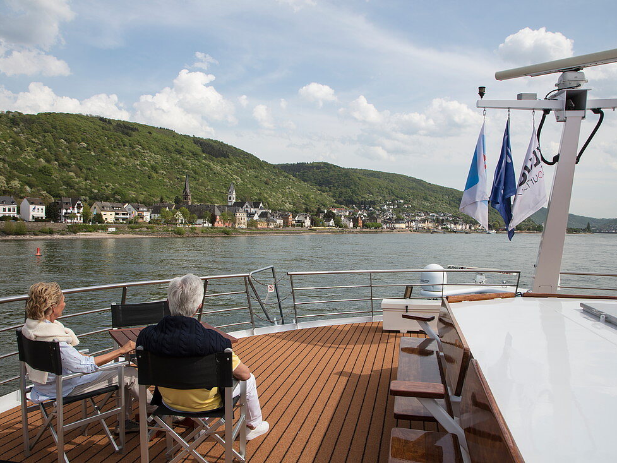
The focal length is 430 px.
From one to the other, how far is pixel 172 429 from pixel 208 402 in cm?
24

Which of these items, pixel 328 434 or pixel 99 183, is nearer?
pixel 328 434

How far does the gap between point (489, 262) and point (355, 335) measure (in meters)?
31.6

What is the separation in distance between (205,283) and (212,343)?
3206 mm

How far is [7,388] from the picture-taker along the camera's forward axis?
9.20 metres

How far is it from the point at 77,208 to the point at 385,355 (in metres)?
72.0

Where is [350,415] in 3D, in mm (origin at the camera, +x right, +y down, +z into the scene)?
(301, 1332, 3109)

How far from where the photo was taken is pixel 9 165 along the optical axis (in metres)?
66.3

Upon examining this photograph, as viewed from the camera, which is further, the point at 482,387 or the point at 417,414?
the point at 417,414

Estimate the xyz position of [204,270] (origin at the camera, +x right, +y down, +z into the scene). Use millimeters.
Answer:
(-6518, 2430, 26923)

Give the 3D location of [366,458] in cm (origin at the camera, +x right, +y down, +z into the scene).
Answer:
(34, 135, 255)

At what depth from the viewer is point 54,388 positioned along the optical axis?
244cm

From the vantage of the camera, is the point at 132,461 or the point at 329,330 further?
the point at 329,330

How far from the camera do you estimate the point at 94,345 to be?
431 inches

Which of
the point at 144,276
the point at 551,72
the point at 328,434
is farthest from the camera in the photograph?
the point at 144,276

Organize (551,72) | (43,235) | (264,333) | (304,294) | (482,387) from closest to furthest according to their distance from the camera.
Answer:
(482,387) < (551,72) < (264,333) < (304,294) < (43,235)

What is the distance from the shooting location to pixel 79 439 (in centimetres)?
273

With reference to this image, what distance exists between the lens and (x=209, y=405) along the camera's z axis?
7.16ft

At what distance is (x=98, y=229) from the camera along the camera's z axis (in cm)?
5780

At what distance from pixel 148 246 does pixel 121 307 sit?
4504 centimetres

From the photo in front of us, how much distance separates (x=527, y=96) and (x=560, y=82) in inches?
12.2

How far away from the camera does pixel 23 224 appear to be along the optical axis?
164 feet

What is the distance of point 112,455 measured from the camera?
254cm
